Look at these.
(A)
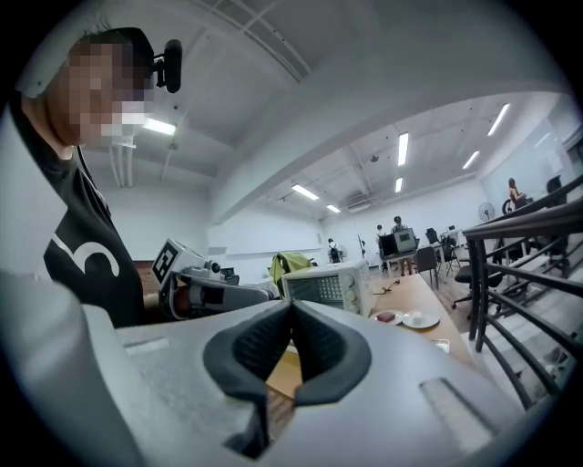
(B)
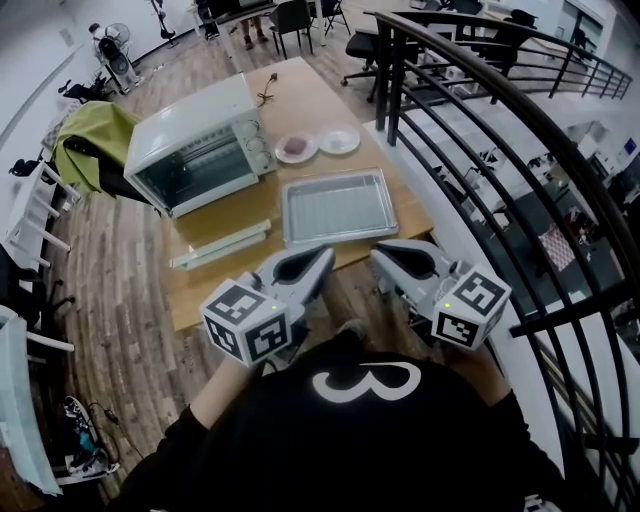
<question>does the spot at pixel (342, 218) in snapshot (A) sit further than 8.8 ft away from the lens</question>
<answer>yes</answer>
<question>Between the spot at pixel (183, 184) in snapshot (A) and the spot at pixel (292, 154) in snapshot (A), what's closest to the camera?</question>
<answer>the spot at pixel (292, 154) in snapshot (A)</answer>
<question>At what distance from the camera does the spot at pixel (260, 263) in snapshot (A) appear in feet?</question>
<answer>12.1 ft</answer>
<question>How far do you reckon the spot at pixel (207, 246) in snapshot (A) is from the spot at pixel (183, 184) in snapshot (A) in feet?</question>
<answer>5.0 ft</answer>
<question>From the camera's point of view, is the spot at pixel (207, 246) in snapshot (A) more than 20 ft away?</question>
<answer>no</answer>
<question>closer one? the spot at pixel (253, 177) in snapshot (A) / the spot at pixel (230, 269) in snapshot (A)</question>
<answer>the spot at pixel (253, 177) in snapshot (A)</answer>
